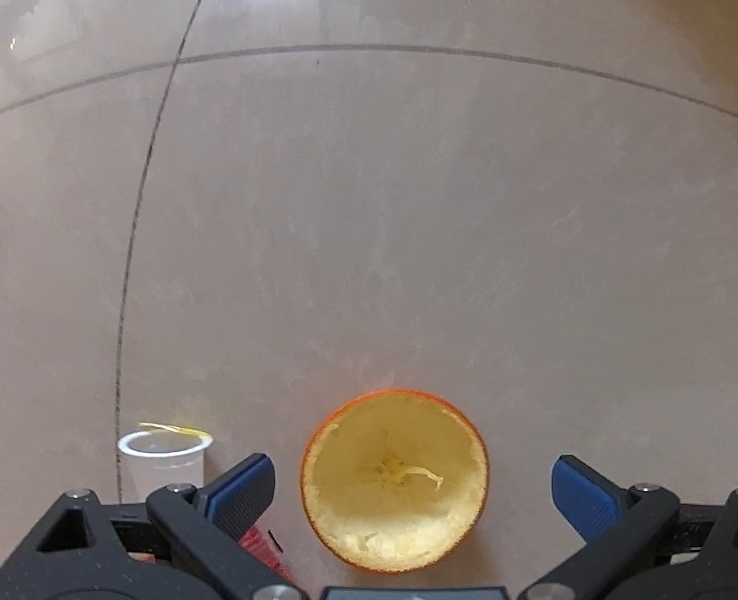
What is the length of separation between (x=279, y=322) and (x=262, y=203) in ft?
0.219

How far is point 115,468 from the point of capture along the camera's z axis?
0.205 m

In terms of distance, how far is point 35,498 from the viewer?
0.650ft

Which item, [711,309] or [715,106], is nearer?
[711,309]

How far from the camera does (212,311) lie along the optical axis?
227 mm

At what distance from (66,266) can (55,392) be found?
7.3 cm

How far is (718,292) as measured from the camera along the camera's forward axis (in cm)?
23.5

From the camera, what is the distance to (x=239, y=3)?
0.953ft

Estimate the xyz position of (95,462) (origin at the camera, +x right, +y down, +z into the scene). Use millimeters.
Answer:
(-147, 80, 205)

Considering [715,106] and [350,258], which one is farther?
[715,106]

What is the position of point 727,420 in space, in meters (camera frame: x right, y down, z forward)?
(0.215, 0.067, 0.213)

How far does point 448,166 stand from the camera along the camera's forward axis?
25.1 centimetres

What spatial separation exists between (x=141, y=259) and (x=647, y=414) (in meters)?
0.289

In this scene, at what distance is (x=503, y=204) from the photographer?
0.245 meters

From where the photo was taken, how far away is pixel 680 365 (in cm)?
22.2

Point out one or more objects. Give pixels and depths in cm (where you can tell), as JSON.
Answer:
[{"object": "red scrap", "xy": [263, 549]}, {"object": "small white plastic cup", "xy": [162, 462], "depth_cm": 17.7}]

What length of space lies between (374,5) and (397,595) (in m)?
0.345

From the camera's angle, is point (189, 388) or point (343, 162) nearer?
point (189, 388)
